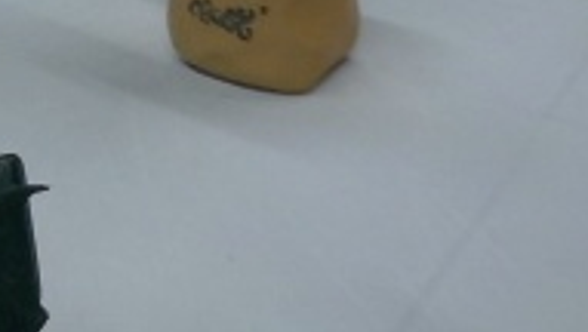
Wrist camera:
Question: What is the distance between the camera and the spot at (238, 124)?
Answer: 10.5 inches

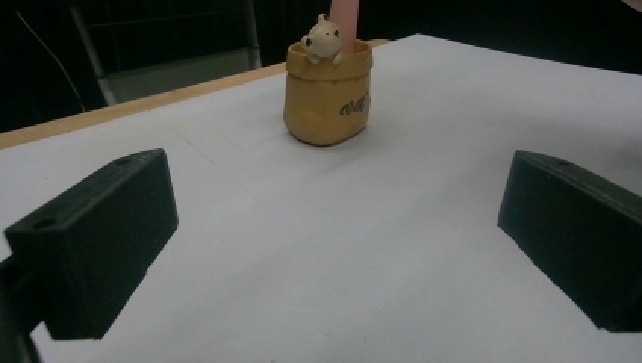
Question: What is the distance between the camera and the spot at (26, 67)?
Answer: 49.4 inches

